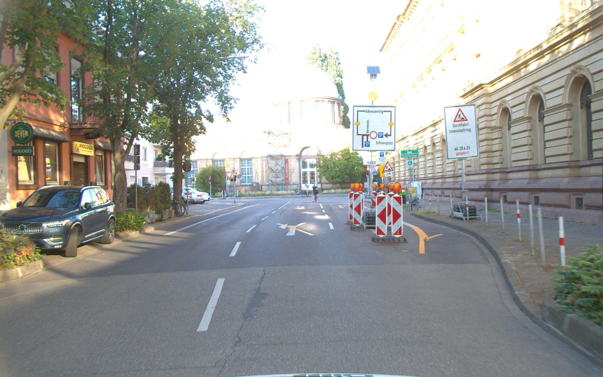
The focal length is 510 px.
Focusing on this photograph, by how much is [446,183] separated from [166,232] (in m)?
22.0

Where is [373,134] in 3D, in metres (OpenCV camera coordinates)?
(2.45, -1.78, 18.58)

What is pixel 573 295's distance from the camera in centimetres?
531

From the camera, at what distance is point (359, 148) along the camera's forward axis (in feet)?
61.0

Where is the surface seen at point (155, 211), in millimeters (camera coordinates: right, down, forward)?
(-6945, 1142, 23308)

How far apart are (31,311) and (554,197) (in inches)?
637

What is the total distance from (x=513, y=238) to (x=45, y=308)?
10.4m

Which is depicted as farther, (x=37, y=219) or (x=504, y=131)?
(x=504, y=131)

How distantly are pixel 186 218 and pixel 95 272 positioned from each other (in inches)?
690

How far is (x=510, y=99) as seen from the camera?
21.5 meters

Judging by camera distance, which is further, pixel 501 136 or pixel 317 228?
pixel 501 136

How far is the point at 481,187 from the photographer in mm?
24013

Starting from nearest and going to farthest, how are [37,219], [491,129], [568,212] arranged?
[37,219]
[568,212]
[491,129]

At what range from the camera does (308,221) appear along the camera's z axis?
21.2 metres

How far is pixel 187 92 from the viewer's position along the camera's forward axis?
26.3m

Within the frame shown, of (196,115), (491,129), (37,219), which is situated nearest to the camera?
(37,219)

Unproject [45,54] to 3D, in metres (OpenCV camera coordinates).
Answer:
(-5.36, -2.56, 10.42)

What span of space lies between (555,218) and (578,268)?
1300 centimetres

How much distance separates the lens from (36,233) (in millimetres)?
12431

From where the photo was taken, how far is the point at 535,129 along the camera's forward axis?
19.7 m

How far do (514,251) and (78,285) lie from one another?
8.46 metres

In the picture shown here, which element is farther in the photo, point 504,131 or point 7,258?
point 504,131

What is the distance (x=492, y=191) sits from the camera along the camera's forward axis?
927 inches
